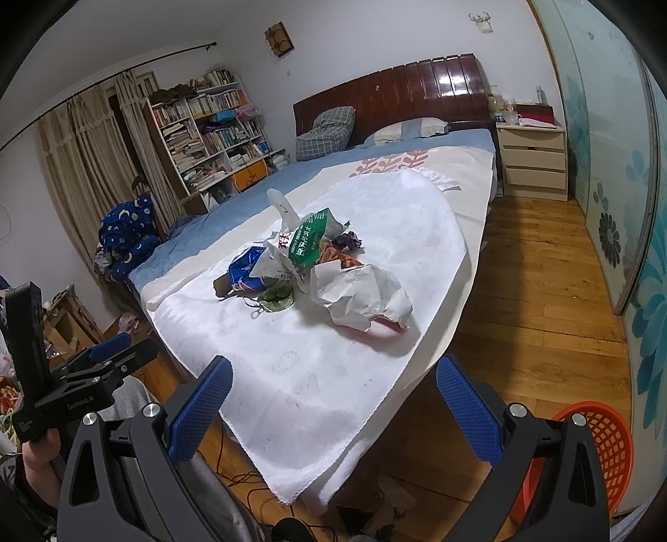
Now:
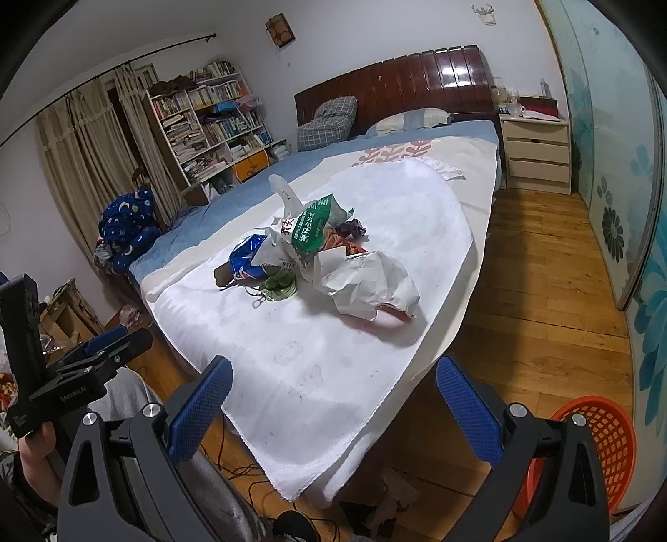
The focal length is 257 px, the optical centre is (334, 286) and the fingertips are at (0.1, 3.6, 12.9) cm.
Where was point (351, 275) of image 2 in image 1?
[346, 287]
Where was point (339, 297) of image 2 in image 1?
[334, 309]
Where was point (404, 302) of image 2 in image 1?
[398, 314]
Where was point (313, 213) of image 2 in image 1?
[309, 227]
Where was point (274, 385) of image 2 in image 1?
[271, 394]
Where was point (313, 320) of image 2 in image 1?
[309, 331]
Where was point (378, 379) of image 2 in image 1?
[372, 387]
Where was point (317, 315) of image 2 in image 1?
[314, 326]
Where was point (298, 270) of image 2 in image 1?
[295, 282]
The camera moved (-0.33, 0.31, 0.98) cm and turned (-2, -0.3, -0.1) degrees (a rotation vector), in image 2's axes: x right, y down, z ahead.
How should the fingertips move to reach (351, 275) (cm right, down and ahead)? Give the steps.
In image 1: (346, 287)
Lens distortion: small
Without the rotation = (346, 287) rotated by (2, 0.3, 0.1) degrees = (347, 278)
Parallax in x = 347 - 351 = -4 px, too small to triangulate
Depth by eye ≈ 24.0 cm
Right of the camera = (x - centre x) * depth / focal length = (351 - 334) * 24.0 / 257 = 1.6 cm
Down from the camera = (y - centre y) * depth / focal length = (275 - 286) * 24.0 / 257 = -1.0 cm
Offset = (right, down, depth) - fingertips = (1.6, -1.0, 24.0) - (0.1, 3.6, 12.9) = (1.5, -4.6, 11.1) cm
Between the fingers? no
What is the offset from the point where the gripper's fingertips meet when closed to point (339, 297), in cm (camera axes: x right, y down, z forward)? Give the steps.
In image 1: (334, 309)
Lens distortion: small
Without the rotation = (334, 309) rotated by (2, 0.3, 0.1) degrees = (335, 300)
Parallax in x = 335 - 339 = -4 px, too small to triangulate
Depth by eye ≈ 25.1 cm
Right of the camera = (x - centre x) * depth / focal length = (339 - 334) * 25.1 / 257 = 0.5 cm
Down from the camera = (y - centre y) * depth / focal length = (297 - 286) * 25.1 / 257 = 1.1 cm
Offset = (right, down, depth) - fingertips = (0.5, 1.1, 25.1) - (0.1, 3.6, 12.9) = (0.4, -2.5, 12.2) cm
Between the fingers? no
